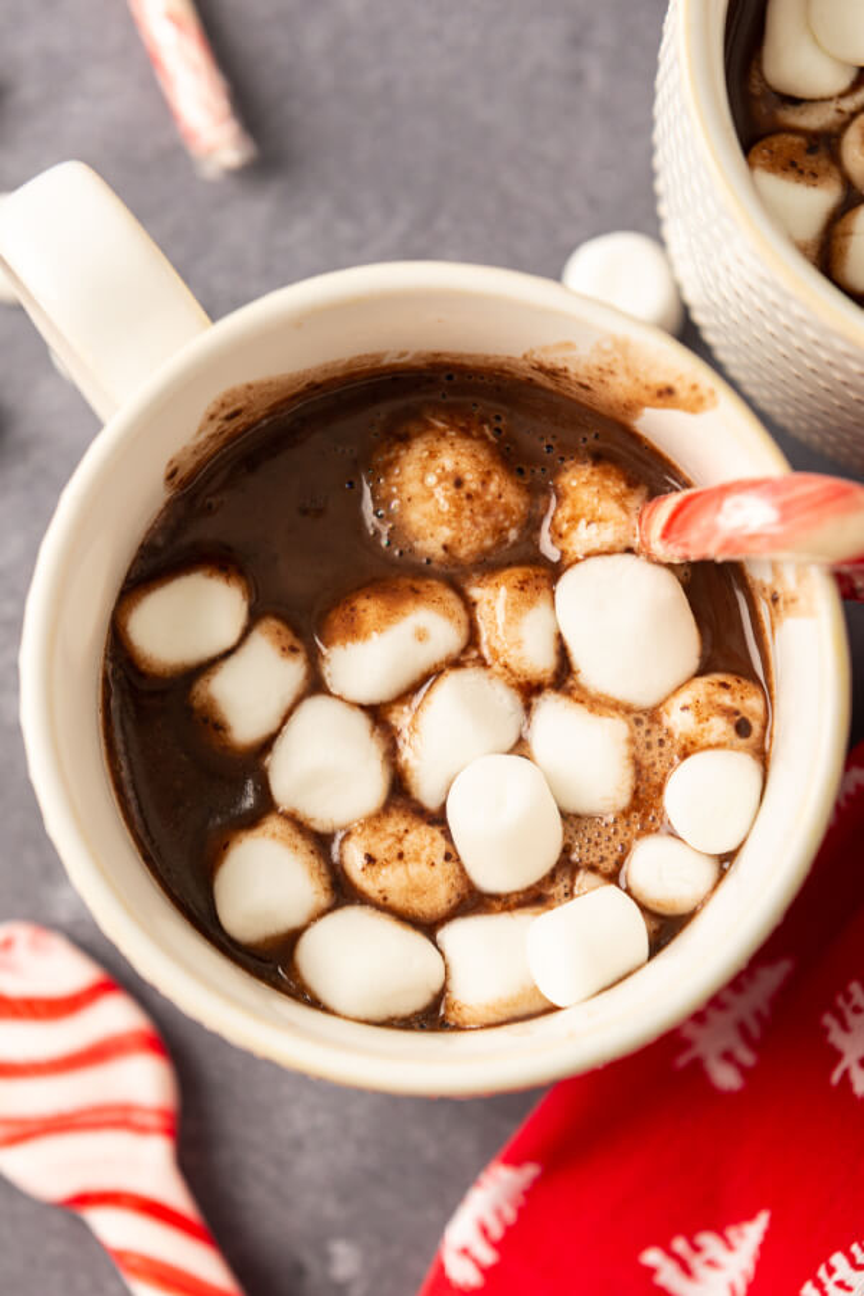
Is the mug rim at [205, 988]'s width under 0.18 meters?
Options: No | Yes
Yes
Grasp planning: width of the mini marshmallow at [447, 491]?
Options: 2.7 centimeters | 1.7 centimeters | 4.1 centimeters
1.7 centimeters
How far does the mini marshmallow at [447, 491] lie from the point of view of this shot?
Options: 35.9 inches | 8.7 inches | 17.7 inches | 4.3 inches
8.7 inches
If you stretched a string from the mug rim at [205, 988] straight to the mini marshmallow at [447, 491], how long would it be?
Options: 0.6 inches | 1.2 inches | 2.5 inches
2.5 inches
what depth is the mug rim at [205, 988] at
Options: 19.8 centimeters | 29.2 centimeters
19.8 centimeters
